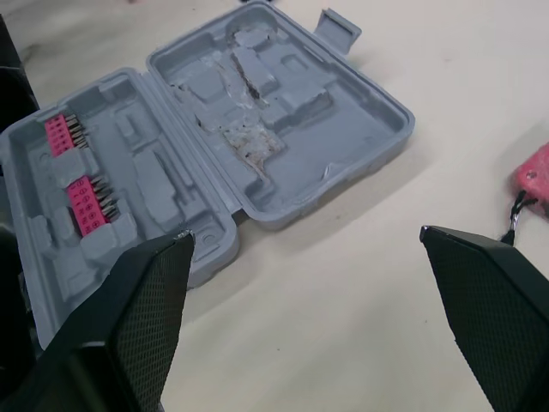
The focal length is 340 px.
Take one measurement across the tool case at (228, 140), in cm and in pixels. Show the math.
Physical span ~ 25.2 cm
Opposite edges: (20, 249), (359, 73)
Span in the image = sqrt((359 - 20)**2 + (249 - 73)**2) = 382 px
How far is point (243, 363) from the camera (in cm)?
17.2
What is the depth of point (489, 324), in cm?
7.1
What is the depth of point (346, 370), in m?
0.164
